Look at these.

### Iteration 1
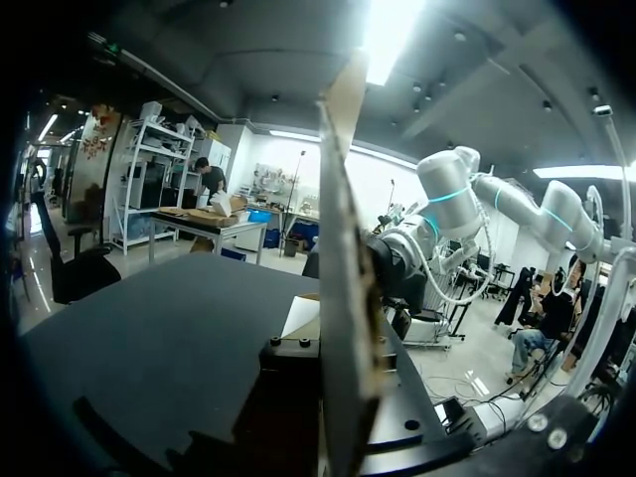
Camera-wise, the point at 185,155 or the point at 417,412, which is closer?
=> The point at 417,412
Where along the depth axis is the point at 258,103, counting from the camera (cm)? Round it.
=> 379 cm

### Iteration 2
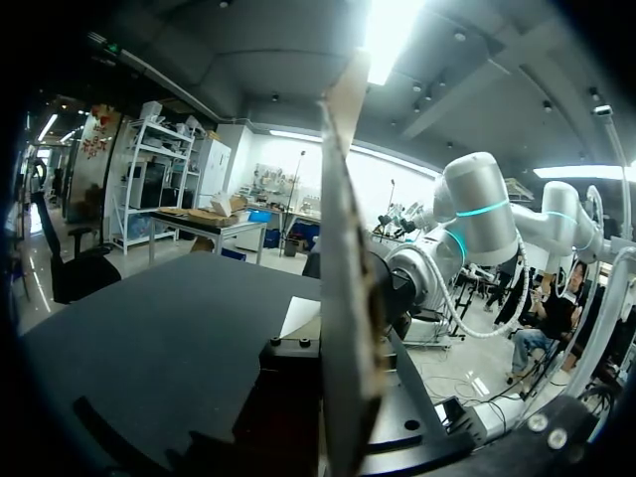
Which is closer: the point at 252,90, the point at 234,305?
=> The point at 234,305
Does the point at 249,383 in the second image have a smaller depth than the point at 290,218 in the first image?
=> Yes
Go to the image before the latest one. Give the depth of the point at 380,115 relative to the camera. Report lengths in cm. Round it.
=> 364 cm

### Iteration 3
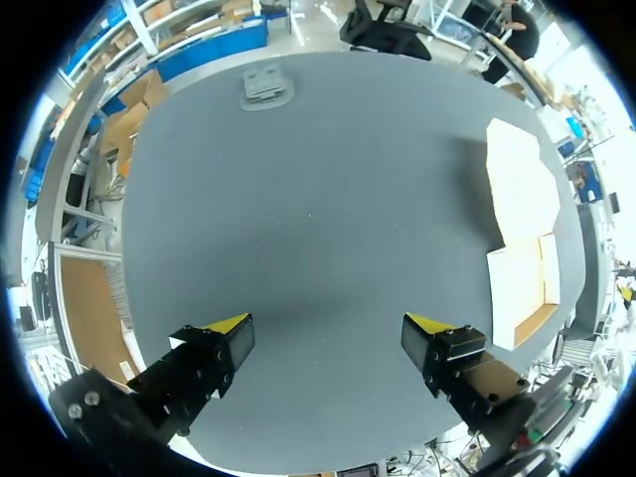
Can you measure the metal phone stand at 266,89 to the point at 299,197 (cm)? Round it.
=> 18 cm

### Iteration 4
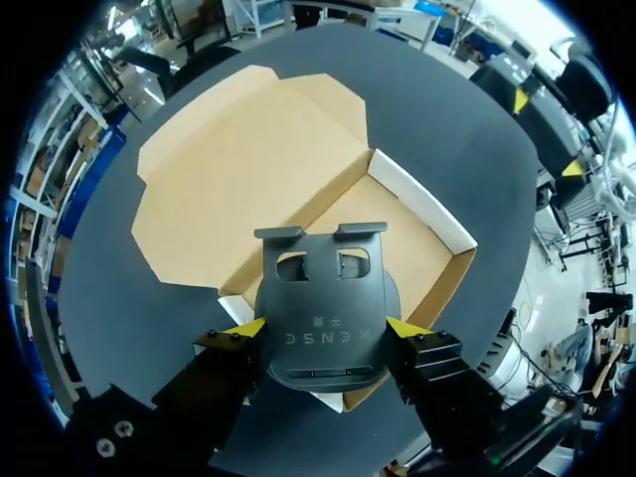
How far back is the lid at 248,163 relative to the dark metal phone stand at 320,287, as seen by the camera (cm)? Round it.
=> 6 cm
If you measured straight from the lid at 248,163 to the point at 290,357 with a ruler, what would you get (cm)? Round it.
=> 16 cm
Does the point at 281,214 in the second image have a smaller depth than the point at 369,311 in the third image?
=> No

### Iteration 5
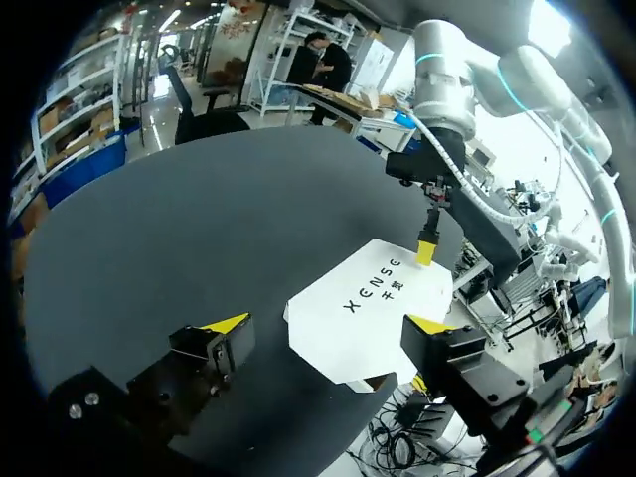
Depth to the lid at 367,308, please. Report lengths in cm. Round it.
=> 24 cm
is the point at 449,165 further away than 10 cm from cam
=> Yes
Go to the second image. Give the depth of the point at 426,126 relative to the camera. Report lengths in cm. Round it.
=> 302 cm

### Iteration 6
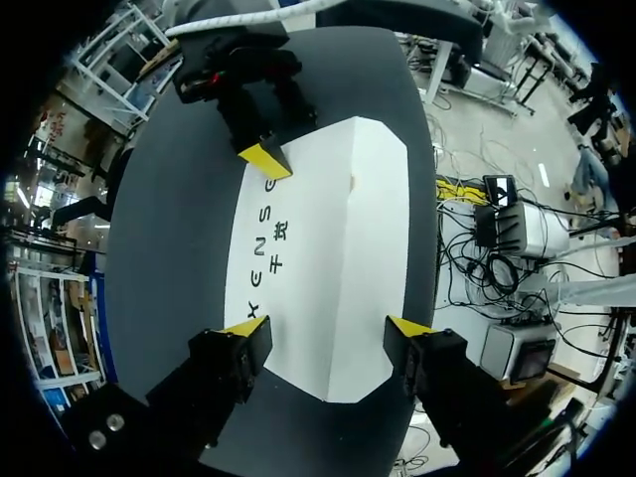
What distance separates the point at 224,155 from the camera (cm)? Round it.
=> 27 cm
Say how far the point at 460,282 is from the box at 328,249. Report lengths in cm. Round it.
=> 92 cm
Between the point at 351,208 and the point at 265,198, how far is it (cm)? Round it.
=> 9 cm
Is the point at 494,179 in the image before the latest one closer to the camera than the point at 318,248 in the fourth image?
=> No
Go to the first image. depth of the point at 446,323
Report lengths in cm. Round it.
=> 153 cm
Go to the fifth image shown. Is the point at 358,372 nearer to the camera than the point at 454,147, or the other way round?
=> The point at 358,372
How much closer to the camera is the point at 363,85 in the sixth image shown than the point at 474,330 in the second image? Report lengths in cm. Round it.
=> 180 cm
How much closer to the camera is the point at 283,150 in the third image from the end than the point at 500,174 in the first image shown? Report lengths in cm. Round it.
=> 343 cm
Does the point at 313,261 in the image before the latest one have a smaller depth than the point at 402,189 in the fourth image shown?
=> No
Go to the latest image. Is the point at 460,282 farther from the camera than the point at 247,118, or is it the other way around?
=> The point at 460,282
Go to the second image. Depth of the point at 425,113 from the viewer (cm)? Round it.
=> 258 cm
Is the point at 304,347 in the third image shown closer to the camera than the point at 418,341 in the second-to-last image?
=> No
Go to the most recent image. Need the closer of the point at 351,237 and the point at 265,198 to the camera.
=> The point at 351,237
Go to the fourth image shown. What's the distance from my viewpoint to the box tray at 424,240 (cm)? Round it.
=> 21 cm
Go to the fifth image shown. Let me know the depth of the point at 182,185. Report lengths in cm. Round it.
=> 33 cm
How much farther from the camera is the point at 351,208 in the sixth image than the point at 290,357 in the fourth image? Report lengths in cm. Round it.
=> 2 cm
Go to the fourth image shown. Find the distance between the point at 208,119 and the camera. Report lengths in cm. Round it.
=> 16 cm
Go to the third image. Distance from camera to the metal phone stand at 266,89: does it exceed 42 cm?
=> No
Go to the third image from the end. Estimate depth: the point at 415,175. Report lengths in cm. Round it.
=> 23 cm
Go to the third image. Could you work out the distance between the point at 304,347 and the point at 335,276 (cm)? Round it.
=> 9 cm
